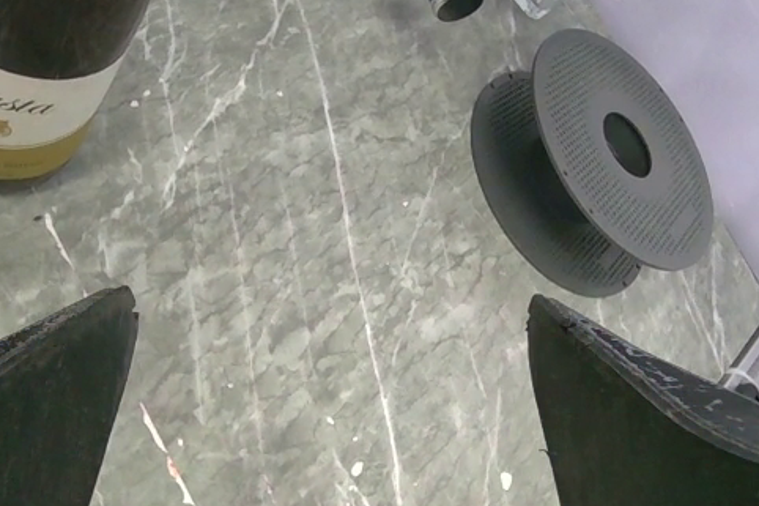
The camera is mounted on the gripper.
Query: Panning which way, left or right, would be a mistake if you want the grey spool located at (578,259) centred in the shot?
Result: left
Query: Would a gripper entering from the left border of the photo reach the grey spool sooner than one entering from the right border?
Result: no
